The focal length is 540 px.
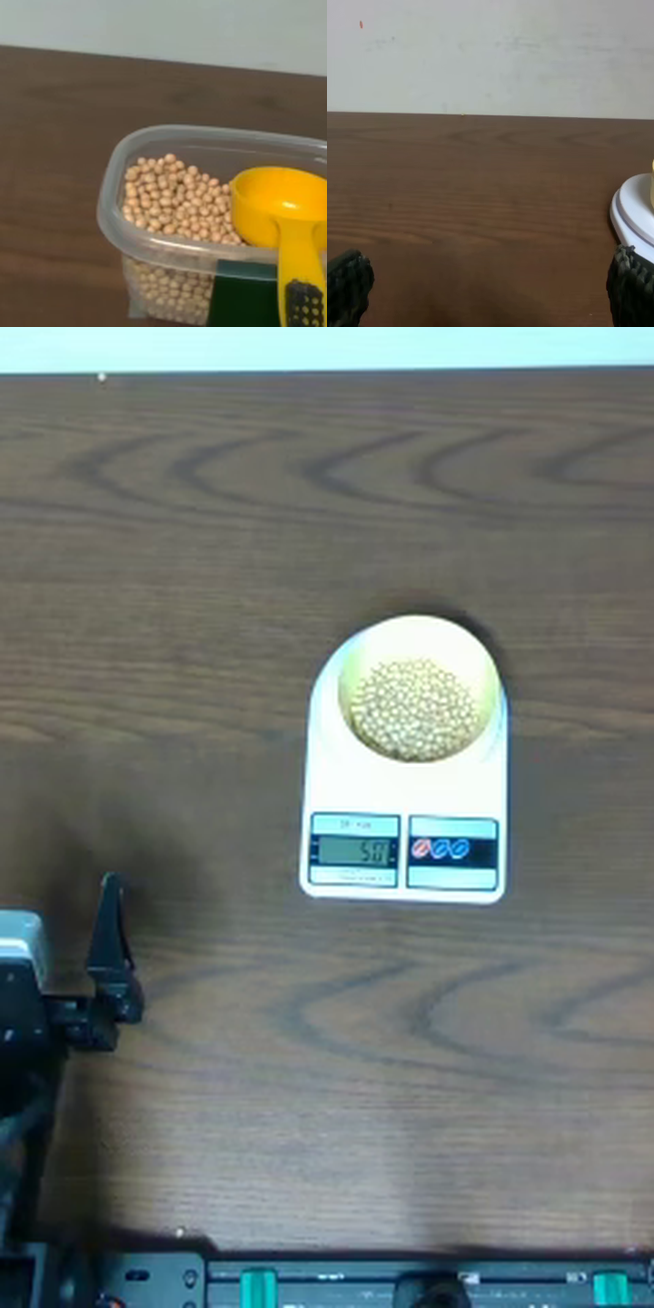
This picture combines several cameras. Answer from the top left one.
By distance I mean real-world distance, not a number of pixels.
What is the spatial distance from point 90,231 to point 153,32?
304 millimetres

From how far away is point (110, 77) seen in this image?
58.0 centimetres

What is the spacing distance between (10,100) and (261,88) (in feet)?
0.848

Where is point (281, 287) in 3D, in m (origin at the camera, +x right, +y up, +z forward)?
(0.050, -0.052, 0.227)

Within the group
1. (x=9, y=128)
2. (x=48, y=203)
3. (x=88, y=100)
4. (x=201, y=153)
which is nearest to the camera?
(x=201, y=153)

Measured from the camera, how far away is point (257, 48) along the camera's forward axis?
1.996ft

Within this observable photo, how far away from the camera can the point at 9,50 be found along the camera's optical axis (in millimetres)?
627

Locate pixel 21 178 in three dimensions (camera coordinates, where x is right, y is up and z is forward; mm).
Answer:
(-108, -11, 420)

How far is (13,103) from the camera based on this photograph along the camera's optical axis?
1.706 ft

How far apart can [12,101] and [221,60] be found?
0.240m

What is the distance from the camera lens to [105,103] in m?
0.528

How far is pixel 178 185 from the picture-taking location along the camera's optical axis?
336 mm

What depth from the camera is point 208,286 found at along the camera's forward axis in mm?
276

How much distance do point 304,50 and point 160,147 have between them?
334mm

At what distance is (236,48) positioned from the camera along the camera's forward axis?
0.610 meters

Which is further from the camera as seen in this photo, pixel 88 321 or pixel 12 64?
pixel 12 64

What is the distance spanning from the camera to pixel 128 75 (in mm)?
586

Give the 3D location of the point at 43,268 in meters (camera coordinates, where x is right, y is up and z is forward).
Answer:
(-0.074, -0.065, 0.344)

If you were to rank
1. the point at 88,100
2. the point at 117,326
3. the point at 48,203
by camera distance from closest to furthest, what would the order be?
the point at 117,326, the point at 48,203, the point at 88,100

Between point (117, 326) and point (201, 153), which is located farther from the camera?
point (201, 153)

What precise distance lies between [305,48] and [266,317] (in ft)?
1.319
